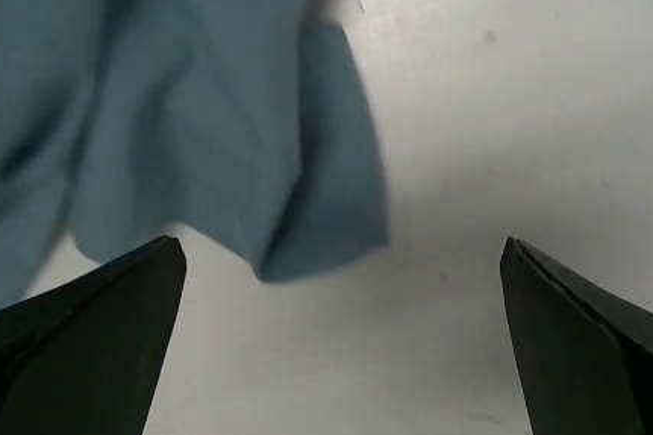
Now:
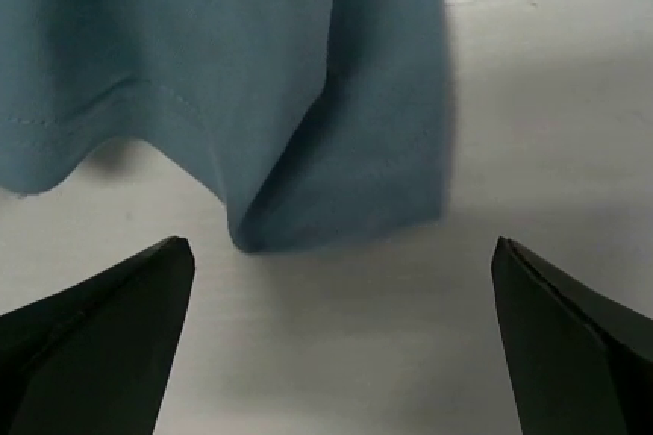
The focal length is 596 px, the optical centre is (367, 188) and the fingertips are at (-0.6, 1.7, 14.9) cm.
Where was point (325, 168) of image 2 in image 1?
[309, 221]
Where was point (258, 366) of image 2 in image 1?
[281, 369]
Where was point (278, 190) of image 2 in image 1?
[281, 240]
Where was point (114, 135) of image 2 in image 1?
[168, 224]
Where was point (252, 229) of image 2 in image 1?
[271, 268]
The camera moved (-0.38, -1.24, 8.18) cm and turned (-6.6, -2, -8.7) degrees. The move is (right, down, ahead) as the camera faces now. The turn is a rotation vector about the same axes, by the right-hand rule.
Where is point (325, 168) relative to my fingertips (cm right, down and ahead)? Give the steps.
Match in image 1: (309, 221)
Lens distortion: small
With the camera's turn undone = (309, 221) rotated by (6.6, 2, 8.7) degrees = (331, 145)
Disparity in y = 145 - 168 = -23 px
Pixels from centre = 145 - 188 = -43 px
Depth = (focal length * move down - pixels from centre * move ahead) / disparity = (596 * (-1.24) - (-43) * 8.18) / (-23) = (-739.04 - (-351.74)) / (-23) = -387.3 / (-23) = 16.8 cm
Right of the camera = (x - centre x) * depth / focal length = (325 - 367) * 16.8 / 596 = -1.2 cm
Down from the camera = (y - centre y) * depth / focal length = (168 - 188) * 16.8 / 596 = -0.6 cm
Offset = (right, down, depth) - fingertips = (-1.2, -0.6, 16.8) - (-0.6, 1.7, 14.9) = (-0.6, -2.3, 1.9) cm
Would closing now pinch that exact spot? no
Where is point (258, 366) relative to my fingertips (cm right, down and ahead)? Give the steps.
Match in image 1: (281, 369)
Lens distortion: small
With the camera's turn undone = (281, 369) rotated by (6.6, 2, 8.7) degrees = (284, 283)
Disparity in y = 283 - 366 = -83 px
Pixels from centre = 283 - 188 = 95 px
Depth = (focal length * move down - pixels from centre * move ahead) / disparity = (596 * (-1.24) - 95 * 8.18) / (-83) = (-739.04 - 777.1) / (-83) = -1516.14 / (-83) = 18.3 cm
Right of the camera = (x - centre x) * depth / focal length = (258 - 367) * 18.3 / 596 = -3.3 cm
Down from the camera = (y - centre y) * depth / focal length = (366 - 188) * 18.3 / 596 = 5.5 cm
Offset = (right, down, depth) - fingertips = (-3.3, 5.5, 18.3) - (-0.6, 1.7, 14.9) = (-2.7, 3.8, 3.4) cm
Would closing now pinch that exact spot? no
